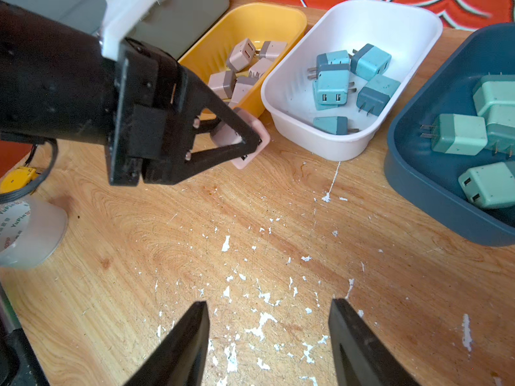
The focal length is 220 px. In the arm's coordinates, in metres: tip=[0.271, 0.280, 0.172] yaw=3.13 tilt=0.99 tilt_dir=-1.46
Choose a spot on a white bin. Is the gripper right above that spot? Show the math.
White bin: pixel (400, 28)
Going straight down, the gripper lands at: (296, 316)
Offset right in the image: about 0.187 m
Offset up in the image: about 0.369 m
Image right, in the arm's axes = (cos(yaw), sin(yaw)) = (cos(3.13), sin(3.13)) = (-1.000, 0.012)
Image up, in the arm's axes = (-sin(yaw), cos(yaw)) = (-0.012, -1.000)
Move = offset right * image right + offset up * image up = 0.187 * (-1.000, 0.012) + 0.369 * (-0.012, -1.000) = (-0.191, -0.367) m
Target = tip + move = (0.271, 0.280) + (-0.191, -0.367) = (0.080, -0.087) m
Length of the move = sqrt((-0.191)^2 + (-0.367)^2) = 0.414 m
Lined up (within 0.02 m)? 0.414 >= 0.02, so no
